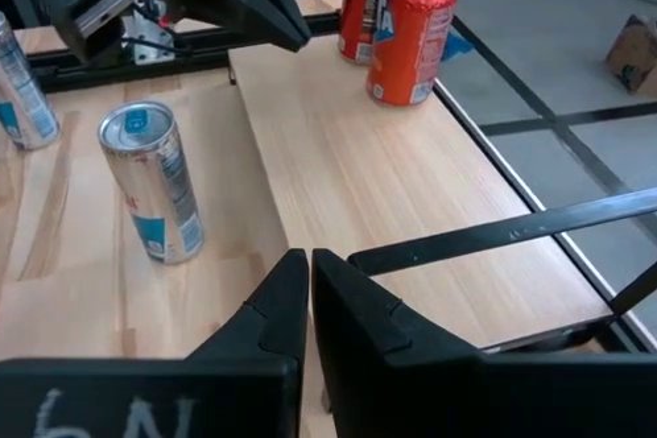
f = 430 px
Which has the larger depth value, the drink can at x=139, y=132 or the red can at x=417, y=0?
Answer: The red can.
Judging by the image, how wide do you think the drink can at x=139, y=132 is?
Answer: 4.6 cm.
